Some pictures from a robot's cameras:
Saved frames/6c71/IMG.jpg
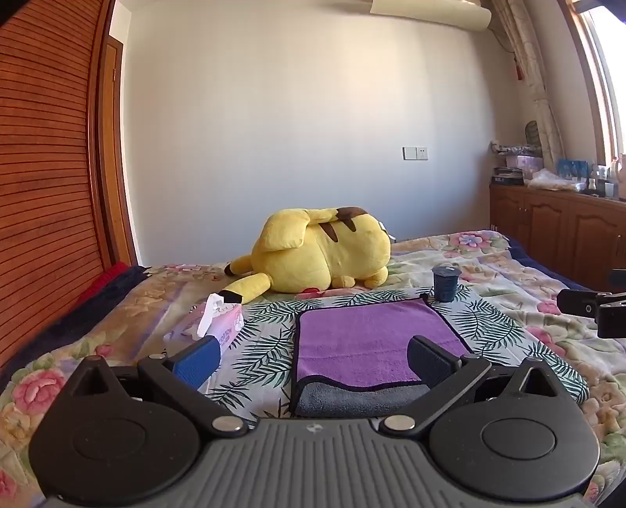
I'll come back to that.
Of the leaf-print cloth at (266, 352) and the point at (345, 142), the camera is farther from the point at (345, 142).
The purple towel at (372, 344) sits forty-seven centimetres from the camera.
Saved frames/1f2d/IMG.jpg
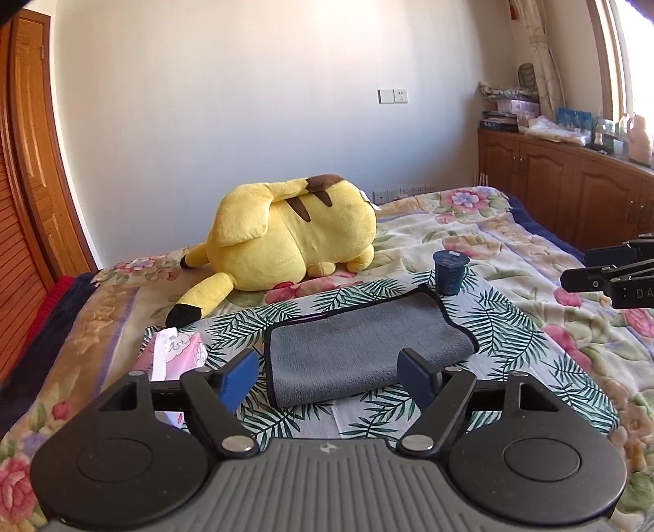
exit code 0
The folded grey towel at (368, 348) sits forty-four centimetres from the camera.
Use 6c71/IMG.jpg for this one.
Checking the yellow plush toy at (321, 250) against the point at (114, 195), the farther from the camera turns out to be the point at (114, 195).
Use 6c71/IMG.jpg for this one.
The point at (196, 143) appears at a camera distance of one hundred sixty-one centimetres.
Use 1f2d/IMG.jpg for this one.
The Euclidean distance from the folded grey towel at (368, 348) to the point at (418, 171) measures one hundred fifty-four centimetres.
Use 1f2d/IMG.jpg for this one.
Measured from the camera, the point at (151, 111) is one hundred twenty-two centimetres away.
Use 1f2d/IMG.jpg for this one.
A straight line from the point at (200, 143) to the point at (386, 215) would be one hundred ten centimetres long.
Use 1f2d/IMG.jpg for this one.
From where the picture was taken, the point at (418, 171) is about one hundred sixty-nine centimetres away.
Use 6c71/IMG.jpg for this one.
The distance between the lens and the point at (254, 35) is one hundred forty centimetres.
